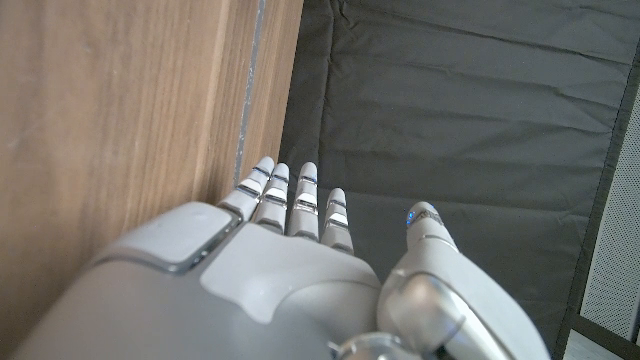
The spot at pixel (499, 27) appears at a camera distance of 530 mm.
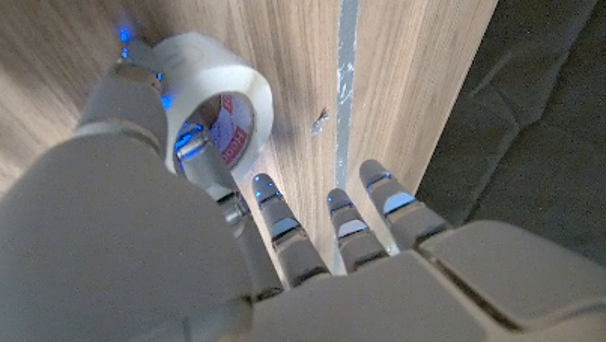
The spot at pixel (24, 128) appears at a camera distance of 110 mm.
